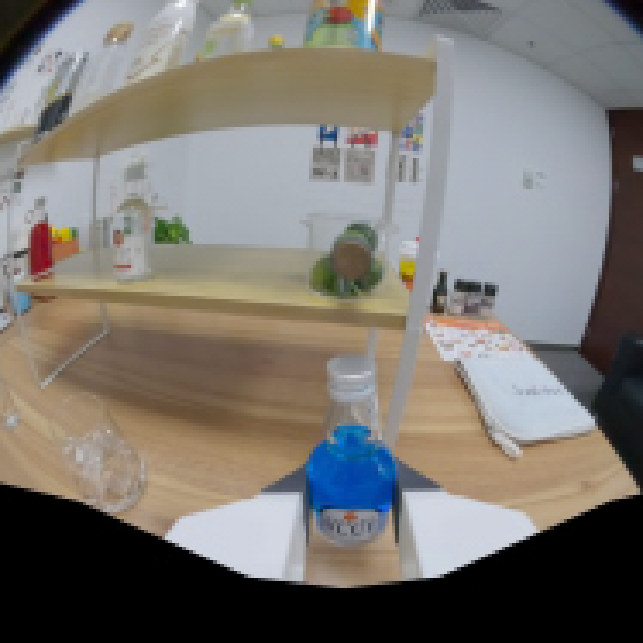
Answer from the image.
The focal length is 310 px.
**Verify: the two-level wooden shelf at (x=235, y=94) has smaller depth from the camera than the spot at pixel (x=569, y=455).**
yep

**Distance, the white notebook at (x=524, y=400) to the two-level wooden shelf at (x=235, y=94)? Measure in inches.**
18.4

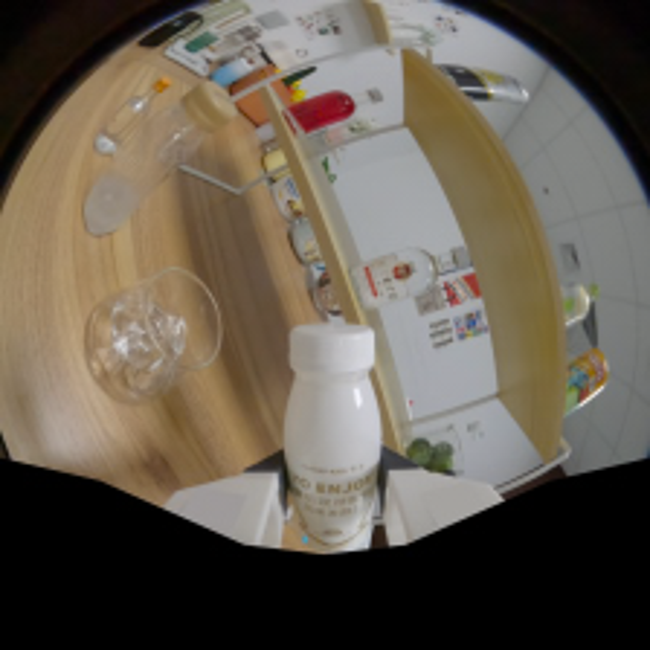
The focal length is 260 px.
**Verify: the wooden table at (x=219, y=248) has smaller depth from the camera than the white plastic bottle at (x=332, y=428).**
nope

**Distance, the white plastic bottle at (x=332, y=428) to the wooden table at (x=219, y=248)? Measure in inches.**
11.8

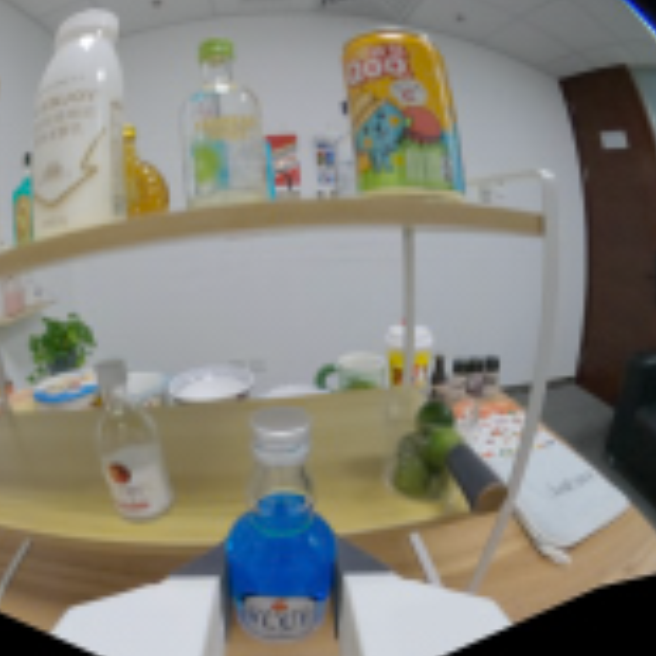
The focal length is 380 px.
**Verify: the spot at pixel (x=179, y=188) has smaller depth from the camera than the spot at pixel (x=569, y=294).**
yep

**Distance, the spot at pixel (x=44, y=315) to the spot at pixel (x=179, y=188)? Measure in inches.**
38.2

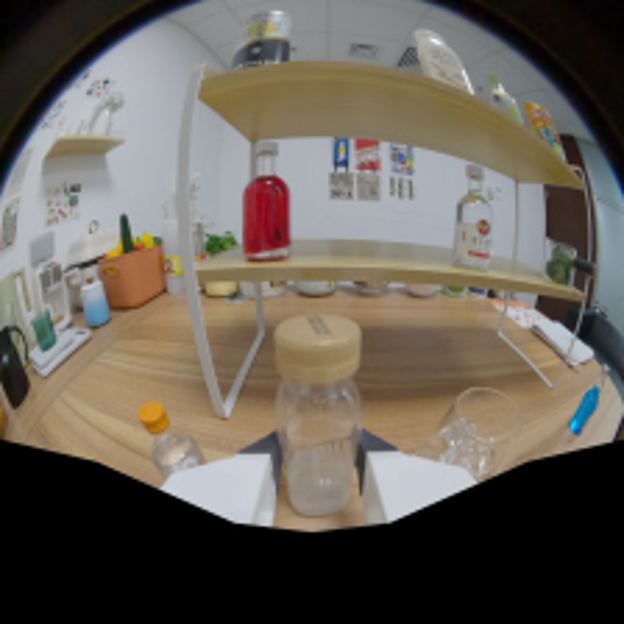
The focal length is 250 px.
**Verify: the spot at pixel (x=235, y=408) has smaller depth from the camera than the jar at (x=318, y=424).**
nope

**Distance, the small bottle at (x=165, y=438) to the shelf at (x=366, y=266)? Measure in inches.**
7.0

